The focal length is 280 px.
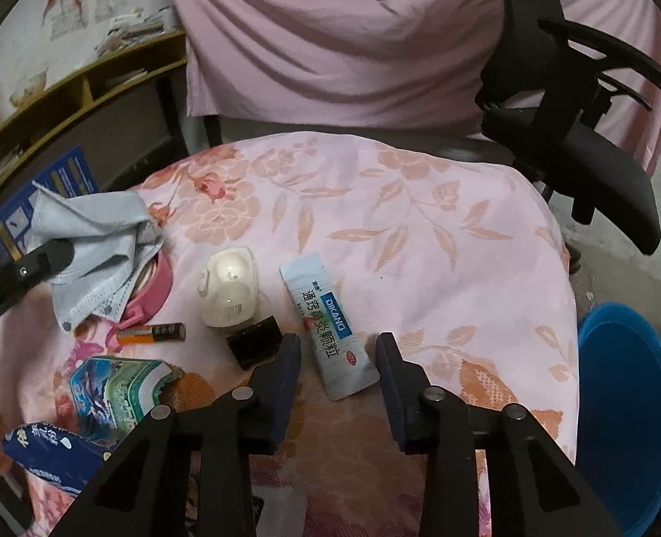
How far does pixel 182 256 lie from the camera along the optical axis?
0.159 meters

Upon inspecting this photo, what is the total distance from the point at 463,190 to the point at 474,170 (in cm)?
2.6

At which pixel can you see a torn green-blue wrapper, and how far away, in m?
[117,388], 0.084 m

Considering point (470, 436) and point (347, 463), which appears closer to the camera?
point (470, 436)

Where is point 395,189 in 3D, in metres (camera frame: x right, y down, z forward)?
(0.042, -0.051, 0.172)

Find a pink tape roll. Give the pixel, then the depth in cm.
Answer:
[152, 285], 12.7 cm

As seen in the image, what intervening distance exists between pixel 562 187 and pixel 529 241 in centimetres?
33.8

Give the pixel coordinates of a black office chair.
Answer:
[580, 121]

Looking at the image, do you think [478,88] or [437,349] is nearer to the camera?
[437,349]

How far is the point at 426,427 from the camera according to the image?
0.065 m

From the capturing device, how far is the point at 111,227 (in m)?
0.100

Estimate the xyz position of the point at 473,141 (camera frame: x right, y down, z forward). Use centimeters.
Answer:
(49.0, -43.8, 78.9)

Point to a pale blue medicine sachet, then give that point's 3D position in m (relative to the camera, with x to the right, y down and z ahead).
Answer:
[331,330], at (0.000, 0.028, 0.123)

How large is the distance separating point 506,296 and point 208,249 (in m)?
0.172

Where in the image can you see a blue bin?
[624, 415]

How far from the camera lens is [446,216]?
6.13 inches

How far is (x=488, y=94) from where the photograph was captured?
1.553 feet

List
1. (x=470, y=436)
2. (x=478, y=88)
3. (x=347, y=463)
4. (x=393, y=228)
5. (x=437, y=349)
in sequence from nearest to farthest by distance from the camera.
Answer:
(x=470, y=436) → (x=347, y=463) → (x=437, y=349) → (x=393, y=228) → (x=478, y=88)

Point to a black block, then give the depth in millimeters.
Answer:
(254,341), 118 millimeters

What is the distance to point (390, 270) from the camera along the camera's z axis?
144 mm

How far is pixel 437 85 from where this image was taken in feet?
2.186

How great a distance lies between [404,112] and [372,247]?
32.27 inches

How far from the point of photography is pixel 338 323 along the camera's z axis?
4.95 inches
